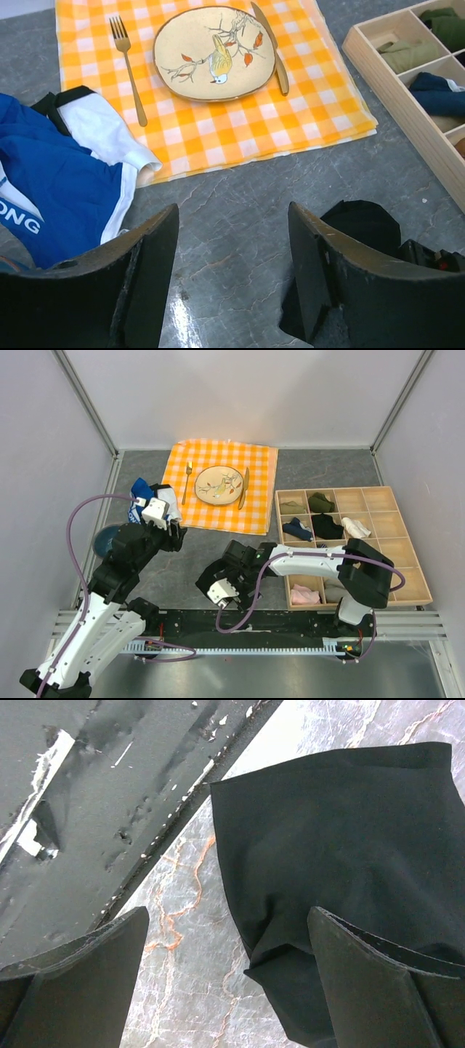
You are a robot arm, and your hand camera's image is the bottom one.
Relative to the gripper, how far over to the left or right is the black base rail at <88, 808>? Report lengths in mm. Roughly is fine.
left: 75
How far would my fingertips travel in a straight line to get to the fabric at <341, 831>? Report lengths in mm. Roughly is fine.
81
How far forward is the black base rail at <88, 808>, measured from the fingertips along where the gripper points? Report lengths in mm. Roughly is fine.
45
